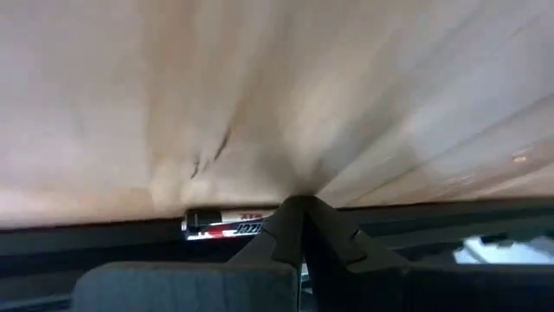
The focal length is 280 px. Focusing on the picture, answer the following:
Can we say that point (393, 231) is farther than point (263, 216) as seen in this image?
Yes

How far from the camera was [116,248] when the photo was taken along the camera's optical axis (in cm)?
9.9

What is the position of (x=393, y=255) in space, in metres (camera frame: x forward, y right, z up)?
(0.062, 0.025, -0.021)

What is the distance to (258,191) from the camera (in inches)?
3.71

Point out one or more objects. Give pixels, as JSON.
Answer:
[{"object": "silver-and-red battery", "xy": [221, 226]}]

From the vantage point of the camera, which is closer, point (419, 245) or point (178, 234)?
point (178, 234)

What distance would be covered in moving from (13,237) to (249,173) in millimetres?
81

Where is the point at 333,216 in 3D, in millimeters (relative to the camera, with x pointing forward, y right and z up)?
(83, 16, -17)

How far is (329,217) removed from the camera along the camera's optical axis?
0.08m

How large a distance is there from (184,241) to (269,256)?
0.06 meters

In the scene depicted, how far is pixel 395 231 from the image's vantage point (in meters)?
0.15

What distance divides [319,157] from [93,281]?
0.06 meters

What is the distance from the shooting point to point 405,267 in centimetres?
3.8

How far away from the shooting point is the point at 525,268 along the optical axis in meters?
0.04

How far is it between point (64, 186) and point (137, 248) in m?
0.04

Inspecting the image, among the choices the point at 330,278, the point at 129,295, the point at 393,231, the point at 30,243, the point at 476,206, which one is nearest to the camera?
the point at 129,295

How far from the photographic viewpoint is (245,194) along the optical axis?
95 mm

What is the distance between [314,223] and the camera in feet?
0.27
